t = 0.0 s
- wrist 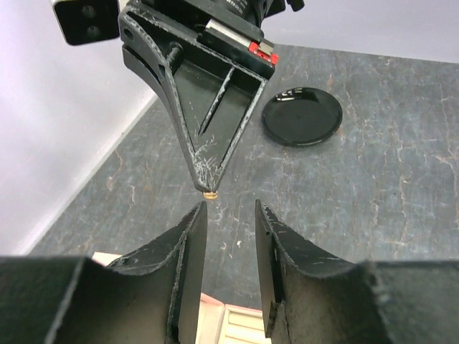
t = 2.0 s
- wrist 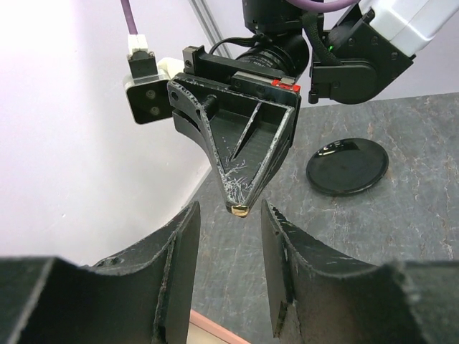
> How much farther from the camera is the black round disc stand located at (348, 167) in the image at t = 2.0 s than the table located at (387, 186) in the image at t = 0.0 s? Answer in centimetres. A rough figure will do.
10 centimeters
